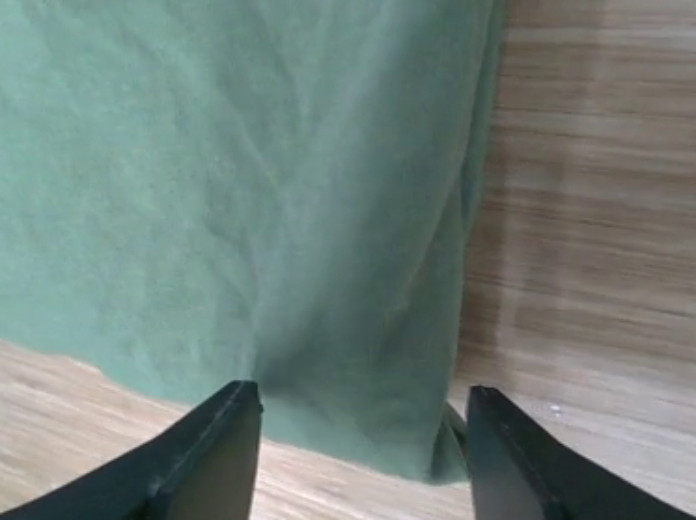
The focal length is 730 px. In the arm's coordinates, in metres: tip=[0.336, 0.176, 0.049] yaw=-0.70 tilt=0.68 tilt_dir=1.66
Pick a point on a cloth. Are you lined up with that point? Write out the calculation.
Cloth: pixel (159, 105)
Going straight down, the gripper lands at: (363, 392)
Gap right in the image ≈ -0.056 m
Gap up in the image ≈ 0.053 m
Image right, in the arm's axes = (cos(yaw), sin(yaw)) = (cos(-0.70), sin(-0.70)) = (0.765, -0.644)
Image up, in the arm's axes = (-sin(yaw), cos(yaw)) = (0.644, 0.765)
Move = gap right × image right + gap up × image up = -0.056 × (0.765, -0.644) + 0.053 × (0.644, 0.765) = (-0.009, 0.077) m
Target = tip + move = (0.336, 0.176) + (-0.009, 0.077) = (0.327, 0.253) m
Length of the move = √((-0.009)² + 0.077²) = 0.078 m
Lined up (within 0.02 m)? 0.078 ≥ 0.02, so no
